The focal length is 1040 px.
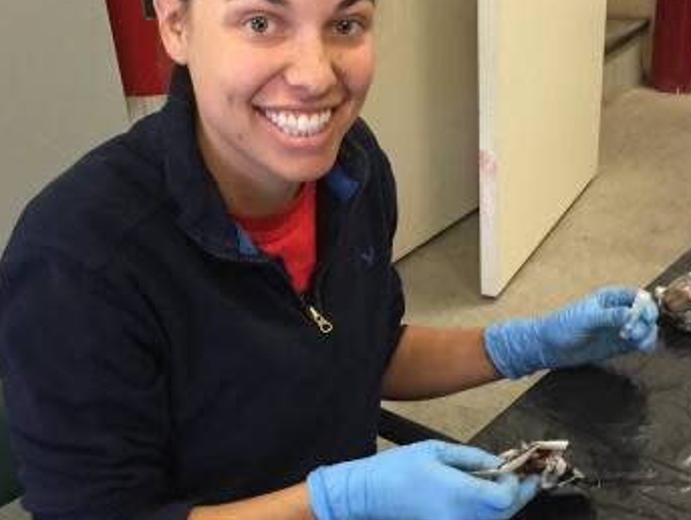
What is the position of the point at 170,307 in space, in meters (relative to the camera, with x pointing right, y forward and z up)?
(-0.15, 0.87, -0.04)

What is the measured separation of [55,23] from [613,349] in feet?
2.98

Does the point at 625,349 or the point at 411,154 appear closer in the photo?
the point at 625,349

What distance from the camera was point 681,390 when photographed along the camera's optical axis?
0.99 meters

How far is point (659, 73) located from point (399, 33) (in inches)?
59.8

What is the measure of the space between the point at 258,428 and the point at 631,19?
3043 mm

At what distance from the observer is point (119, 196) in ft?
2.86

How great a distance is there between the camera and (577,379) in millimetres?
1027

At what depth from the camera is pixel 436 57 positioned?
2576 millimetres

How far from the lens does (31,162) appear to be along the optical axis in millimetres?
1511

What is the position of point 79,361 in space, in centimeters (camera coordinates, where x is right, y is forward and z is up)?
(-21, 83, -8)

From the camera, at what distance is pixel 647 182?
3014 millimetres

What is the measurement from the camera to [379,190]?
1.14 m

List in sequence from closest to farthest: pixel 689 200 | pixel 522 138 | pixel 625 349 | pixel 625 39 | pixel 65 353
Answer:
pixel 65 353 < pixel 625 349 < pixel 522 138 < pixel 689 200 < pixel 625 39

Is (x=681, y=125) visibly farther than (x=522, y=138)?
Yes

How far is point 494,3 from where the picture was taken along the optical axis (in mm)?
2104

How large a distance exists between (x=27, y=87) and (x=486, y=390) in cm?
118

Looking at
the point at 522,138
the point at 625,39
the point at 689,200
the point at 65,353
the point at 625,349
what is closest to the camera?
the point at 65,353

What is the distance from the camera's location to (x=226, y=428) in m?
0.95

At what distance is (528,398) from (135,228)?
16.0 inches

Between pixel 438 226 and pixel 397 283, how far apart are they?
164 centimetres

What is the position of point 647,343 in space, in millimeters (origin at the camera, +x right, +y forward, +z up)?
(301, 1026, -83)

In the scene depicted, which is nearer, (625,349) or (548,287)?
(625,349)
